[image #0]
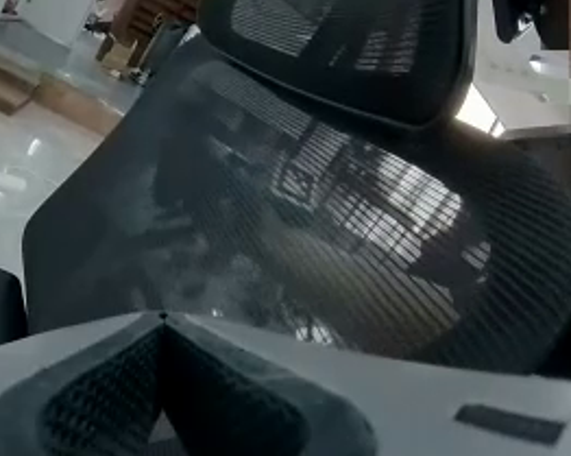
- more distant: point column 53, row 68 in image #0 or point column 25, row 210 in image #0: point column 53, row 68 in image #0
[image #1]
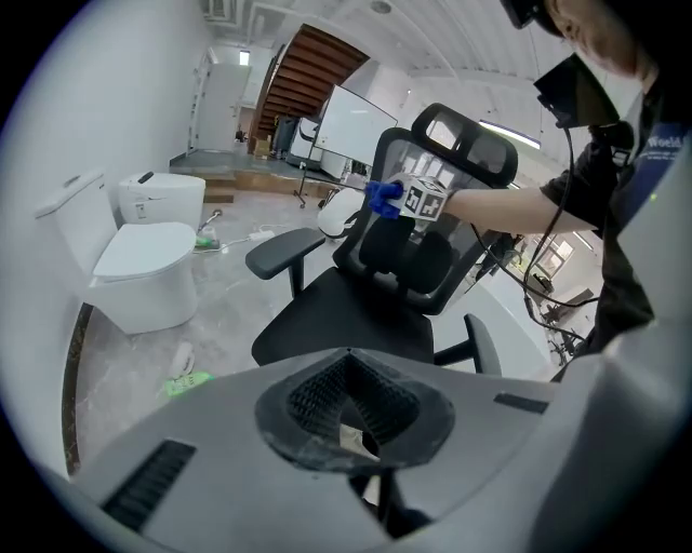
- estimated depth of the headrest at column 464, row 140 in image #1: 1.3 feet
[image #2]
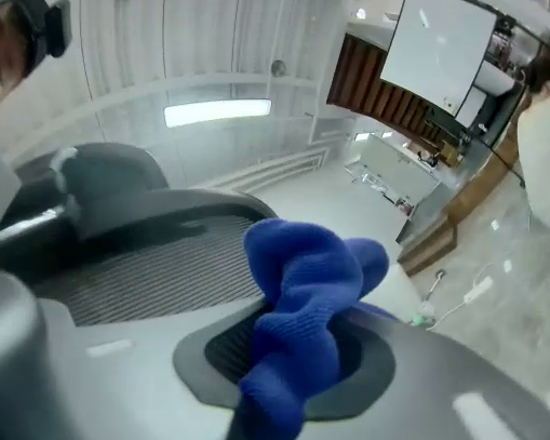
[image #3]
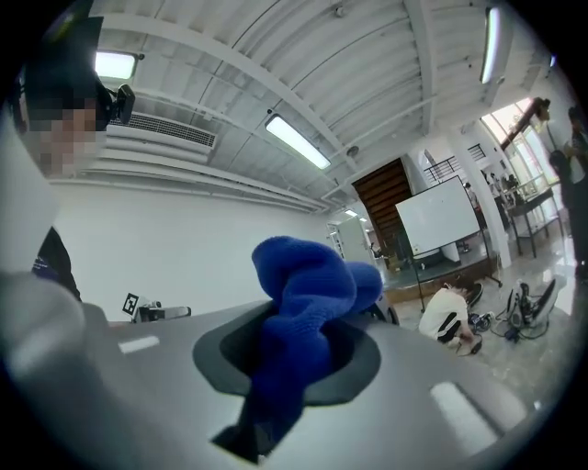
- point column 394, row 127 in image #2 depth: 8.8 feet
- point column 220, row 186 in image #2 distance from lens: 7.1 feet
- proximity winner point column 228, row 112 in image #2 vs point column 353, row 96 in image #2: point column 228, row 112 in image #2
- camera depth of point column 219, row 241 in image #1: 3.7 feet
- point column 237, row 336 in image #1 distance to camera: 2.4 feet
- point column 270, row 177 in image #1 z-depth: 6.9 feet
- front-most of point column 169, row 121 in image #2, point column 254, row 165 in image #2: point column 169, row 121 in image #2
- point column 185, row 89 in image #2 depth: 4.3 feet
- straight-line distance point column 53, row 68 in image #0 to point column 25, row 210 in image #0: 5.9 feet
